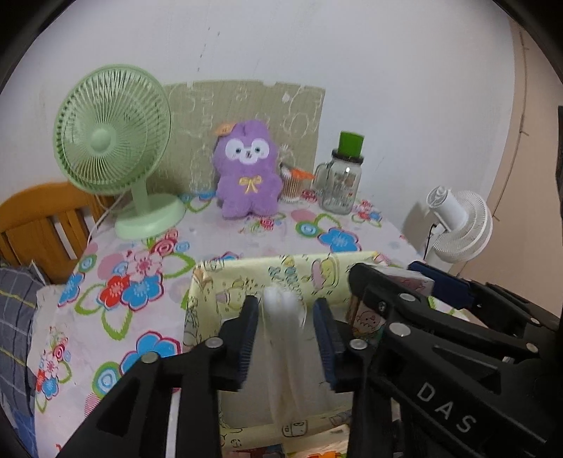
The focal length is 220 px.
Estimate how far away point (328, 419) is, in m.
0.099
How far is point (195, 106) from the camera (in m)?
0.389
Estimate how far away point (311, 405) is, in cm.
17.6
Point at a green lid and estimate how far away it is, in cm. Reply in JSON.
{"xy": [350, 142], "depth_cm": 39.7}
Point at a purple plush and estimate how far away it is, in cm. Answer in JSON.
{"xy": [245, 156], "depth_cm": 40.3}
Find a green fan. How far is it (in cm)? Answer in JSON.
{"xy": [132, 115], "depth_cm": 20.5}
